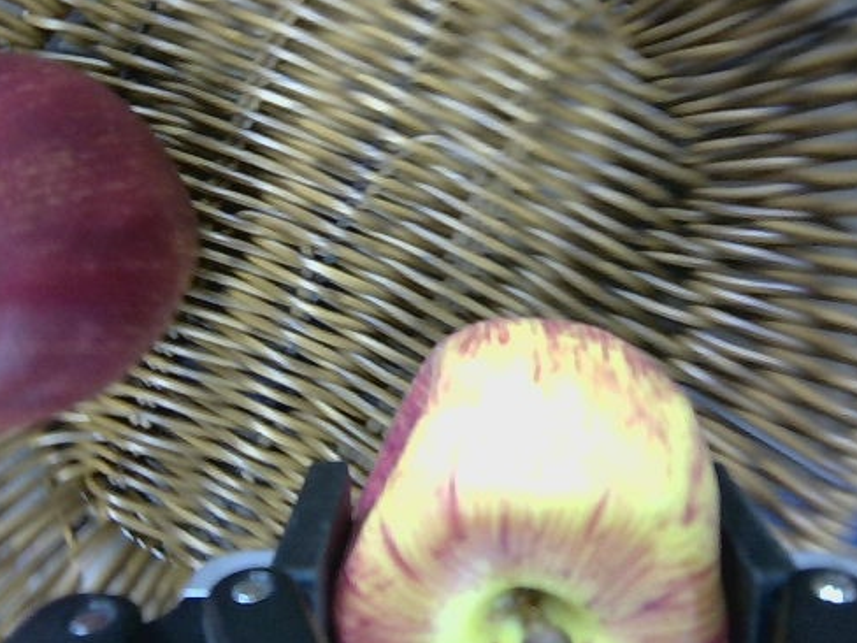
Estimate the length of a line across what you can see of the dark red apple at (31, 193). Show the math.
Actual size ≈ 7.1 cm
Endpoints: (31, 57), (31, 424)
Size in pixels = 424 - 57 = 367 px
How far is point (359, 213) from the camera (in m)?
0.21
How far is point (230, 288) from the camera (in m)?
0.22
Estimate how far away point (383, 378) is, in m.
0.22
